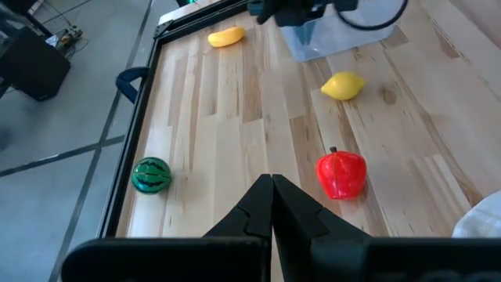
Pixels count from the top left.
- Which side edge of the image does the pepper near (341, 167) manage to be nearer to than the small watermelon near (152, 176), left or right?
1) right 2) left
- 1
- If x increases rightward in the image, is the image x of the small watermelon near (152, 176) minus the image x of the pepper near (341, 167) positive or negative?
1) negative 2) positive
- 1
